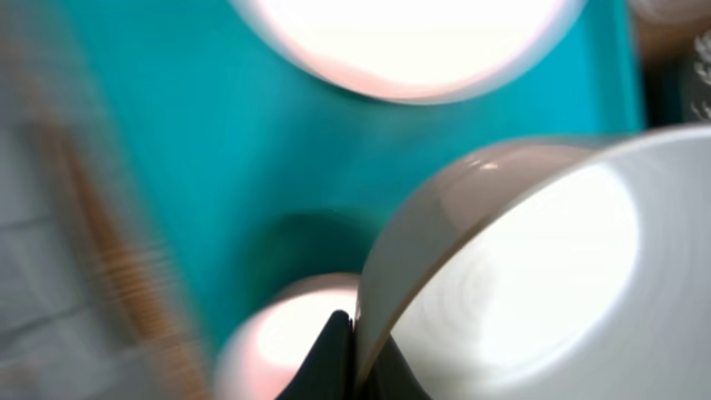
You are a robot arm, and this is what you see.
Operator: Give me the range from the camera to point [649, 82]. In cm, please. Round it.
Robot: 23 centimetres
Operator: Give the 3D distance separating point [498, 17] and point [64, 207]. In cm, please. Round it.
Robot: 29 centimetres
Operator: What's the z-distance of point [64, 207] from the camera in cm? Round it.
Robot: 21 centimetres
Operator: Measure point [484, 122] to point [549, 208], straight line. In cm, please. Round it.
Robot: 13 centimetres
